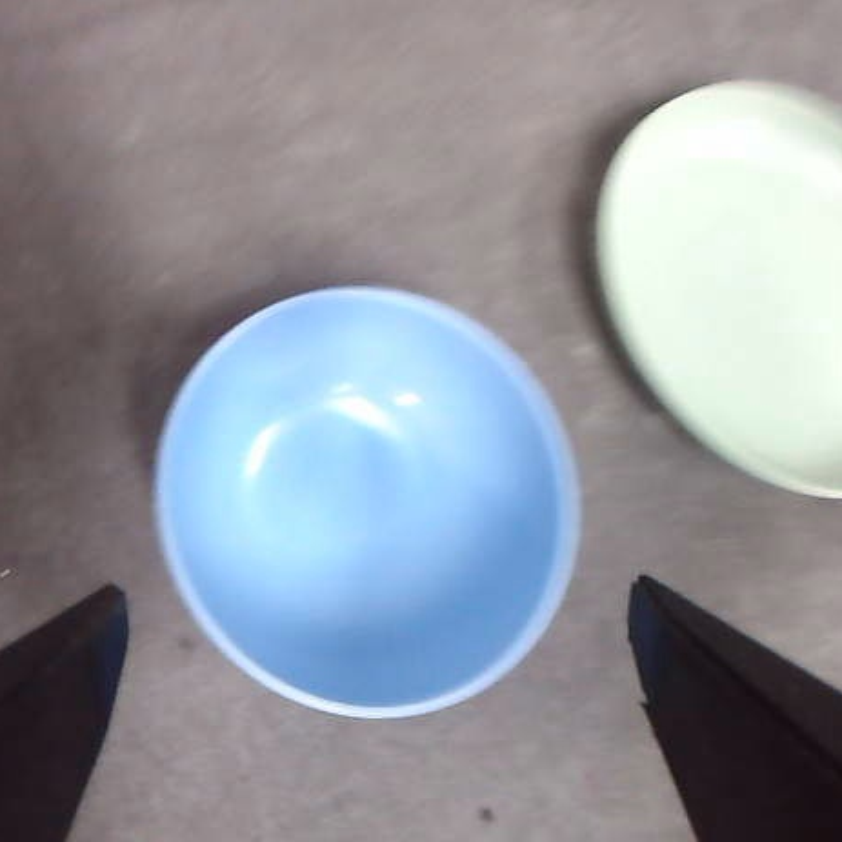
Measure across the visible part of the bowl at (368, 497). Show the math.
Actual span ~ 13.6 cm
Opposite edges: (367, 288), (367, 717)
Span in pixels = 717 - 288 = 429 px
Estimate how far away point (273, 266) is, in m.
0.33
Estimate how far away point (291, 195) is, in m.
0.34
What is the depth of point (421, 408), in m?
0.31
